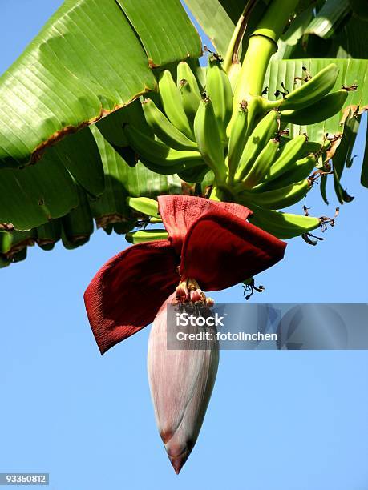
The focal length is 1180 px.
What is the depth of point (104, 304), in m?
1.733
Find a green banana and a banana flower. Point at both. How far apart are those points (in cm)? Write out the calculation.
Green banana: pixel (220, 94), depth ≈ 185.5 cm
Banana flower: pixel (178, 279), depth ≈ 174.4 cm
Difference across the image ≈ 29.6 cm
Depth difference = 185.5 − 174.4 = 11.1 cm
Straight-line distance = √(difference across the image² + depth difference²) = √(29.6² + 11.1²) = 31.6 cm
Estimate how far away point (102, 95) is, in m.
1.798
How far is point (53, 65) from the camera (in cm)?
178.7
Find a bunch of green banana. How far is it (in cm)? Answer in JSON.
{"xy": [236, 137], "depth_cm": 181.0}
